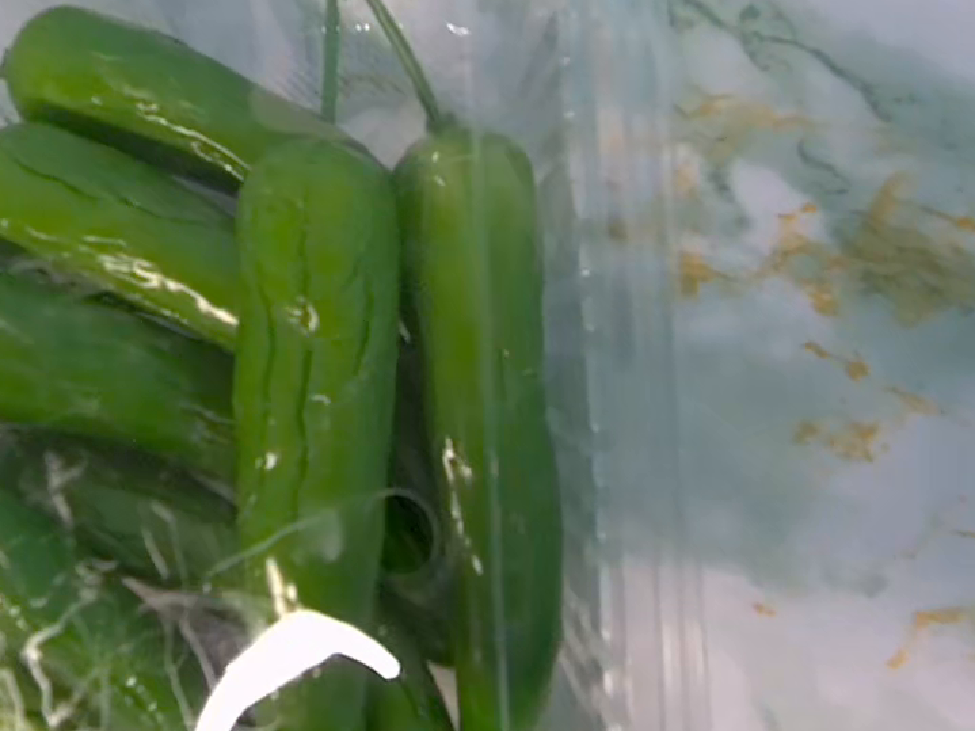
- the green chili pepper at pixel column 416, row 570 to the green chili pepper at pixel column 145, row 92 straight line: 77 mm
